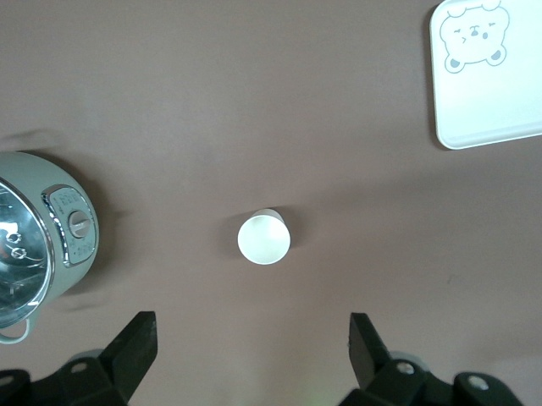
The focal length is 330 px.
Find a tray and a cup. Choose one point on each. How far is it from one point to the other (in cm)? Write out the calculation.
Tray: pixel (486, 42), depth ~ 49.1 cm
Cup: pixel (264, 234), depth ~ 47.7 cm
Gap across the image ~ 44.2 cm
Depth gap = 49.1 - 47.7 = 1.4 cm
Distance = sqrt(gap across the image**2 + depth gap**2) = sqrt(44.2**2 + 1.4**2) = 44.2 cm
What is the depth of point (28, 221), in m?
0.475
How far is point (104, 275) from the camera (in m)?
0.589
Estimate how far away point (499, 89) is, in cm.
50.7
